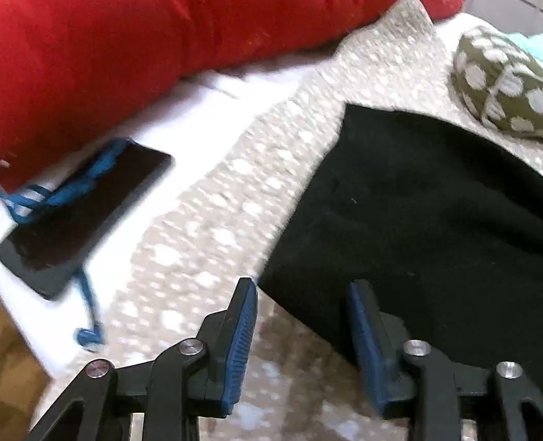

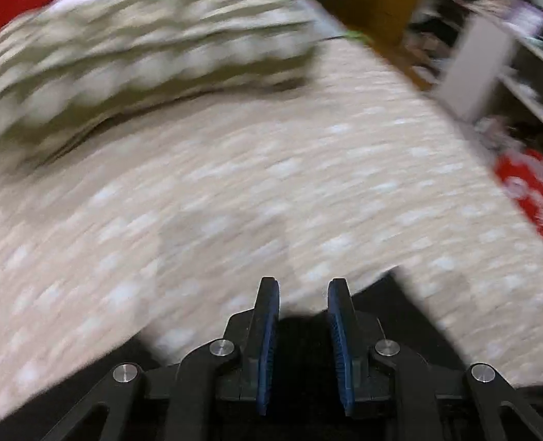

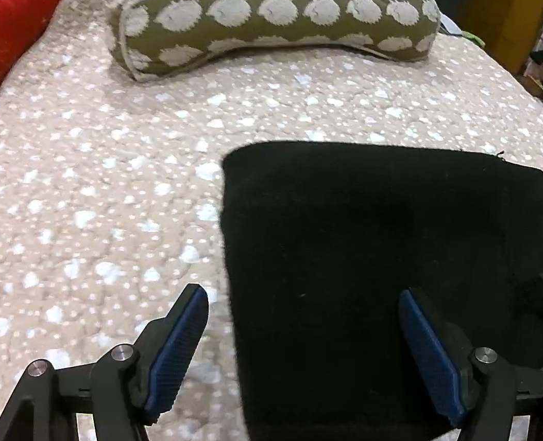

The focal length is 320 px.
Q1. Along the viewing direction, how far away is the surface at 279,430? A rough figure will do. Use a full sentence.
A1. In this image, the depth of the surface at 279,430 is roughly 4 in.

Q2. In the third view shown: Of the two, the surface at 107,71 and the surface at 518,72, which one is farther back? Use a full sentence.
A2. Of the surface at 107,71 and the surface at 518,72, the one sitting further away is the surface at 518,72.

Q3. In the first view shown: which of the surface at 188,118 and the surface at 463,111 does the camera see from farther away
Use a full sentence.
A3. Between the surface at 463,111 and the surface at 188,118, the one that lies farther from the camera is the surface at 463,111.

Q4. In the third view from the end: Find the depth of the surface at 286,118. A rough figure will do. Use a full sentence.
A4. Measured from the camera, the surface at 286,118 is 11 in away.

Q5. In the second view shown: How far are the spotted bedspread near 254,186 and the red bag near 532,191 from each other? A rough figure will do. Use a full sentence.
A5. The distance separating the spotted bedspread near 254,186 and the red bag near 532,191 is roughly 40 in.

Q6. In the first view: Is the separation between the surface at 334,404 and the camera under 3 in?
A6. No

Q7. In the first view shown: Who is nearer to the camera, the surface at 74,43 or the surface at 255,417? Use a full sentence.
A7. Comparing the surface at 74,43 and the surface at 255,417, the smaller distance from the camera belongs to the surface at 255,417.

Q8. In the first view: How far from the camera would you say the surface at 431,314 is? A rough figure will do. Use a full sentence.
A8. From the lens, the surface at 431,314 is about 7 in away.

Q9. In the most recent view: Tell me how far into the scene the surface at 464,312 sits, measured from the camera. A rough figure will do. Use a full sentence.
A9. Relative to the camera, the surface at 464,312 sits at a depth of 5 in.

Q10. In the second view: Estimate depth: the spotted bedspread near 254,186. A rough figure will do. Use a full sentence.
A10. The z-distance from the camera to the spotted bedspread near 254,186 is 11 in.

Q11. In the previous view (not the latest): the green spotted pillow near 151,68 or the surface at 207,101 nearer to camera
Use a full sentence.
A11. Of the green spotted pillow near 151,68 and the surface at 207,101, the shallower in depth is the green spotted pillow near 151,68.

